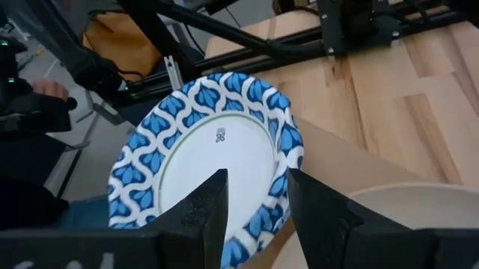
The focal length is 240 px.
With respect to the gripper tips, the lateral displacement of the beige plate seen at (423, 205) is 10.6 cm to the right.
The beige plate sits 15.2 cm from the camera.
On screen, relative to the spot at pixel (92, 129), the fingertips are lower.
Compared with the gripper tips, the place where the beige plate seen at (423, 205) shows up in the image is lower.
